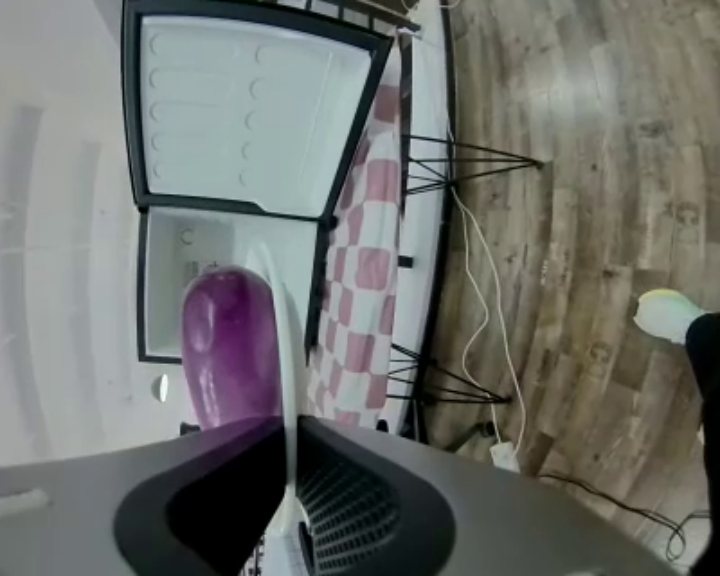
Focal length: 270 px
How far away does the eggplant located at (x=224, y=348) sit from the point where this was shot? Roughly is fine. About 0.10 m from the camera.
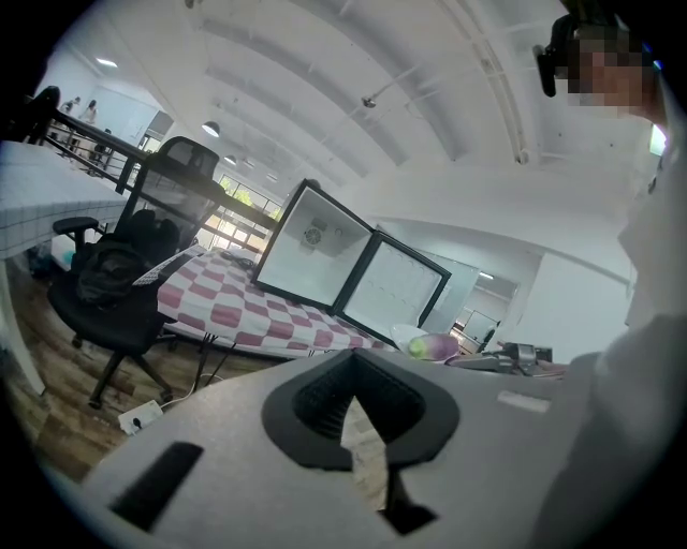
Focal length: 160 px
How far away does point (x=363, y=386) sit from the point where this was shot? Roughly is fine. About 0.09 m from the camera.
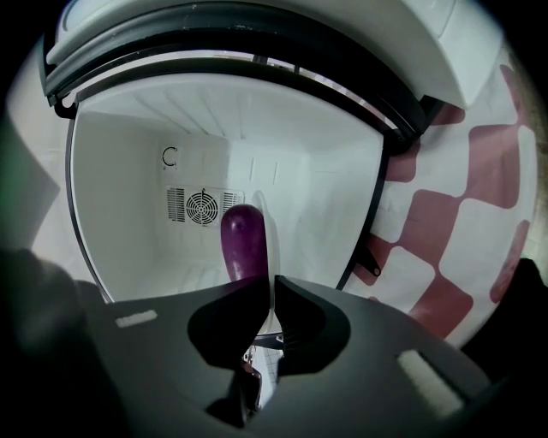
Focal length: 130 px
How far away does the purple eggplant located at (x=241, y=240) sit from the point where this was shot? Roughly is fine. About 0.11 m from the camera.
